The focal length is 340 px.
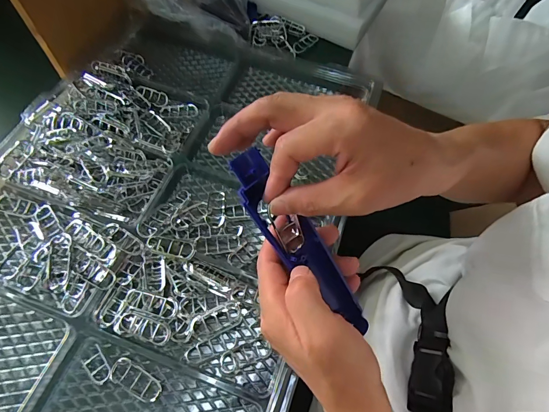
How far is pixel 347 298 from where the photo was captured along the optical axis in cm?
28.3

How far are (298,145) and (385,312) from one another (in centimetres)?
22.5

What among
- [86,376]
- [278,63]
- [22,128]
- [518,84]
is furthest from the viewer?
[518,84]

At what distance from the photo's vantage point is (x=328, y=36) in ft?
1.832

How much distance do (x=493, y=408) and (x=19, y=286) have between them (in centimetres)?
44.9

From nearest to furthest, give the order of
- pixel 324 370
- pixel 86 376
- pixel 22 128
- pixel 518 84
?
pixel 324 370, pixel 86 376, pixel 22 128, pixel 518 84

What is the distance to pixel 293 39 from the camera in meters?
0.566

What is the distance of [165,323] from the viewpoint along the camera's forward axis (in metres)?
0.341

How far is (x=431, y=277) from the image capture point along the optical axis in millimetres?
355

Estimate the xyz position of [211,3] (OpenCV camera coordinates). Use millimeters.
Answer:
(-101, -326, 542)

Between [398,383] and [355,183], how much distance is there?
0.669 ft

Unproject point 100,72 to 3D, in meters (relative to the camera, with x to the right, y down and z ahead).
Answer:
(-0.248, -0.191, 0.482)

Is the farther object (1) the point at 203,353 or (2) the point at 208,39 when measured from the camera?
(2) the point at 208,39

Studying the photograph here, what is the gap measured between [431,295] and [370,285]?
0.097m

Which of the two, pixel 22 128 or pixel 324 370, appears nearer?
pixel 324 370

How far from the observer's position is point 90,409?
1.030 ft

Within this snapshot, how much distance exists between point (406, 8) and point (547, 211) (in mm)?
803

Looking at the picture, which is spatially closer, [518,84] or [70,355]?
[70,355]

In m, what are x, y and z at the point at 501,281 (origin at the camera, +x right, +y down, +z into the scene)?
(0.186, 0.062, 0.276)

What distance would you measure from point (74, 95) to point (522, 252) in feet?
1.776

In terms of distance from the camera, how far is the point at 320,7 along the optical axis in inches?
21.17

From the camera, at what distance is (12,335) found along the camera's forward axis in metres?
0.339

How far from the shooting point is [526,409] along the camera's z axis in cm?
23.2
